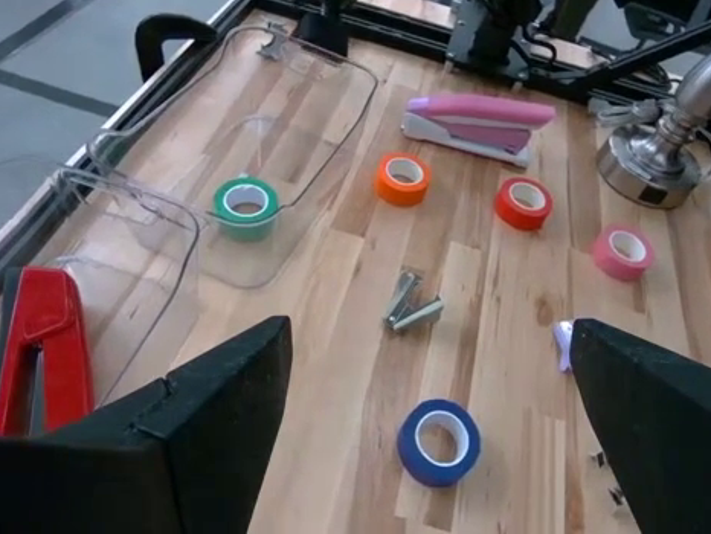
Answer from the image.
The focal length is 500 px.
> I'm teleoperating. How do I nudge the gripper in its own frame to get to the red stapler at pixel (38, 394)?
Left: 24.8 cm / down: 14.1 cm / forward: 18.3 cm
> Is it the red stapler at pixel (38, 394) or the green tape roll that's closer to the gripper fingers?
The red stapler
